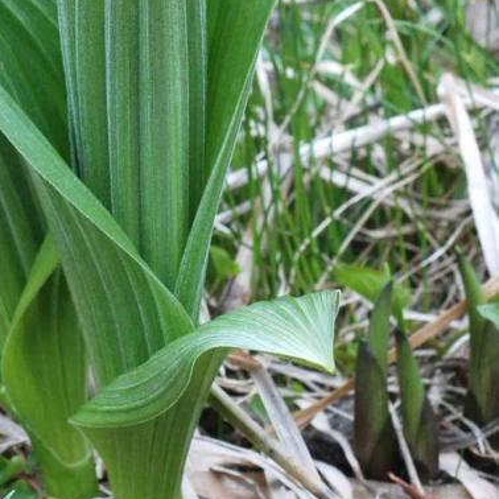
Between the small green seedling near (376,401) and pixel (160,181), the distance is 0.14 m.
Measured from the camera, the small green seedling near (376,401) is 0.66 m away.
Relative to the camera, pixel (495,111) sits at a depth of 0.79 m.
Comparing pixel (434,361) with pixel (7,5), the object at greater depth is pixel (434,361).
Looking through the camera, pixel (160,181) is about 0.57 m away.
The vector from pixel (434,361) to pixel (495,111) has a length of 0.11 m.
